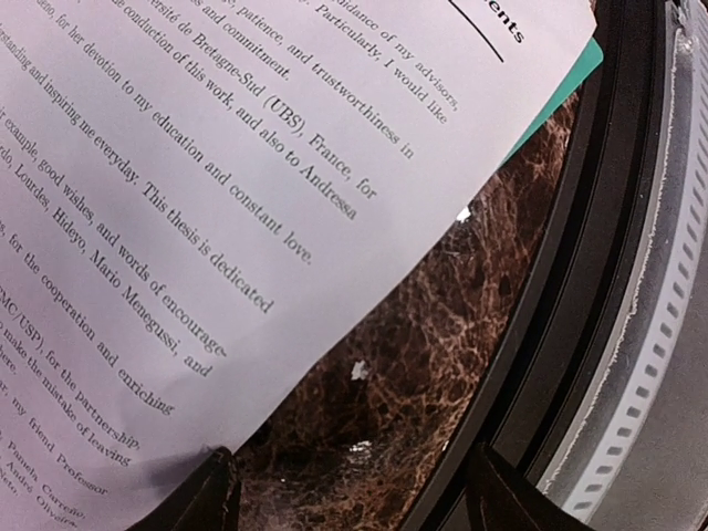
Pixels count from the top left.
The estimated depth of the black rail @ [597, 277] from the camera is 4.9 in.
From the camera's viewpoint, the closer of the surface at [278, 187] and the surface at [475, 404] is the surface at [278, 187].
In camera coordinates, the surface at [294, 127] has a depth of 3.4 in.
